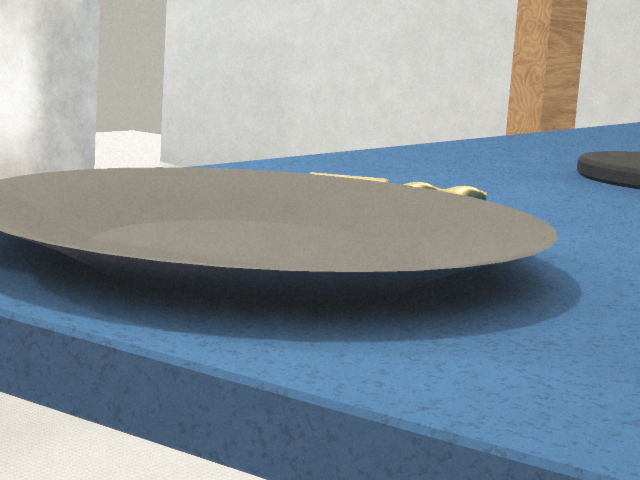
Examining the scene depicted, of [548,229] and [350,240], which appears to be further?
[350,240]

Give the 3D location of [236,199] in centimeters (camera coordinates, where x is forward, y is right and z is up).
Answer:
(64.3, -4.2, 2.1)

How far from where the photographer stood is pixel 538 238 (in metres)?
0.531

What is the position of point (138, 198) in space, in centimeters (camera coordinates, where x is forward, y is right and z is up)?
(62.2, -8.9, 2.0)

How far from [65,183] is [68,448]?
1526 millimetres

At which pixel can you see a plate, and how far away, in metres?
[264,230], 0.601 metres

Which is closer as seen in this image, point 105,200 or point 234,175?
point 105,200

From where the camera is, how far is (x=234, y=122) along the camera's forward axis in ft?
17.078

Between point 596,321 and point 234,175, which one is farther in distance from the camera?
point 234,175

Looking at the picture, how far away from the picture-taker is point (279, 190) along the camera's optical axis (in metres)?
0.655

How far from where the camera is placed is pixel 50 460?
2.004 meters

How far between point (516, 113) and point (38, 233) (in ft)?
5.343

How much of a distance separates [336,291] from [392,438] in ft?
0.424

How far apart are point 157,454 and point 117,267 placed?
1.638 m

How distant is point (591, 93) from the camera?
12.145 feet

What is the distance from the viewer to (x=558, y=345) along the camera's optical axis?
440 millimetres

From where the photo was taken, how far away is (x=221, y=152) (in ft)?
17.377

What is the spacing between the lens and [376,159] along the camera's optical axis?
0.949 metres
